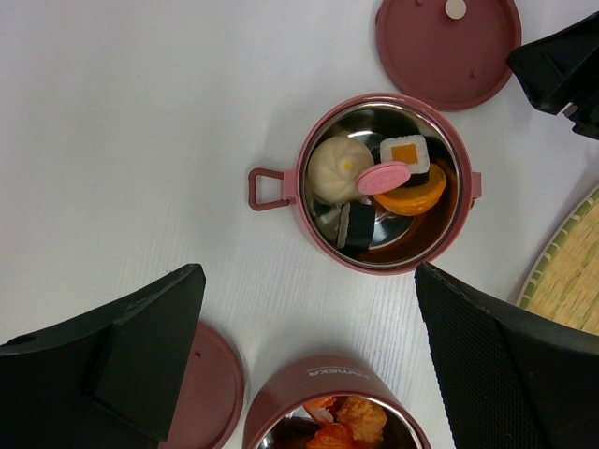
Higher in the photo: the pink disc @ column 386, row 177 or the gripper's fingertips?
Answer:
The pink disc @ column 386, row 177.
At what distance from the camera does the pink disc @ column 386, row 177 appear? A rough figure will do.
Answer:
12 inches.
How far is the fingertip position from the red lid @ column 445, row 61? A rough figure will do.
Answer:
12 inches.
